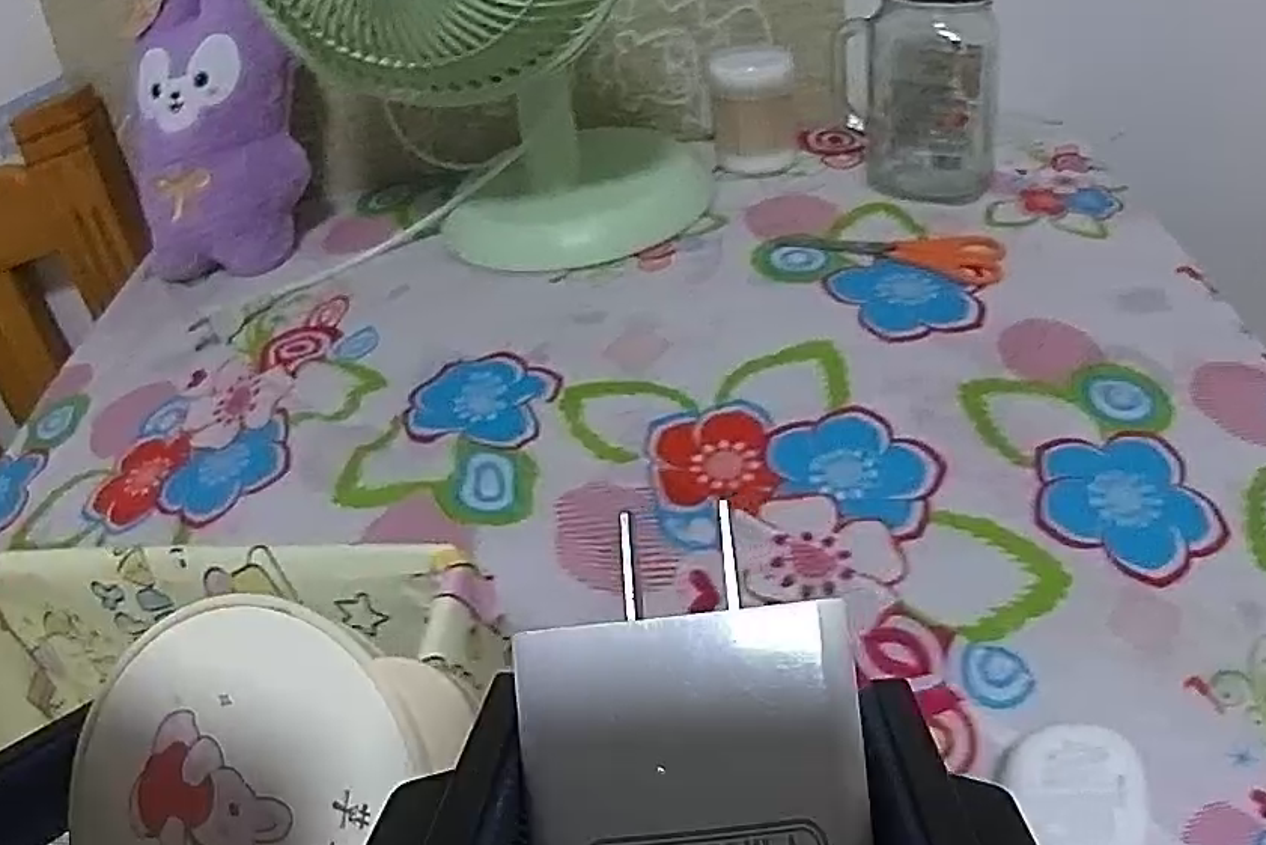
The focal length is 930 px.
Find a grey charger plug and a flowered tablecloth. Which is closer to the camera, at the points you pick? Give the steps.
Grey charger plug: at (693, 779), depth ≈ 9.7 cm
Flowered tablecloth: at (860, 416), depth ≈ 39.3 cm
Depths: 9.7 < 39.3
Answer: grey charger plug
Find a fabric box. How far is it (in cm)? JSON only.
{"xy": [2, 612], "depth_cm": 24.4}
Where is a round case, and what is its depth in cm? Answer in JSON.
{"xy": [225, 779], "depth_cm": 12.0}
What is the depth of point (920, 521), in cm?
34.4
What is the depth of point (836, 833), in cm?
9.4
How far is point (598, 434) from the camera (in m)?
0.400
